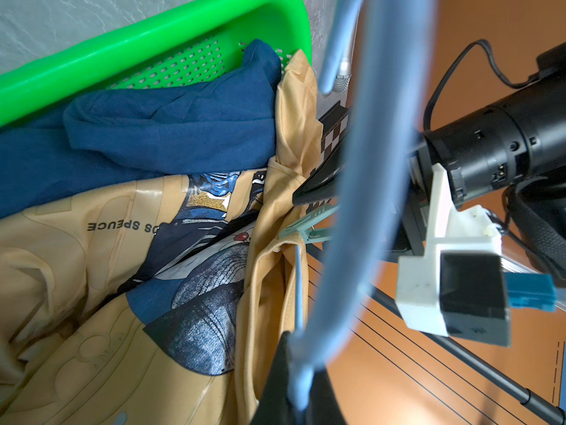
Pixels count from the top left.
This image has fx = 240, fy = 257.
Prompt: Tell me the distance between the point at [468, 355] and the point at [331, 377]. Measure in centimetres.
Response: 32.3

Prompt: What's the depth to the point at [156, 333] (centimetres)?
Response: 17.0

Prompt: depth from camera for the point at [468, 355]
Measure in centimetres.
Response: 39.1

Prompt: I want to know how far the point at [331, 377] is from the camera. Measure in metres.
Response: 0.596

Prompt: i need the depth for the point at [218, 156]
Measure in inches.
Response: 8.5

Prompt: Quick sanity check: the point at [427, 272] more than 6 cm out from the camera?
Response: yes

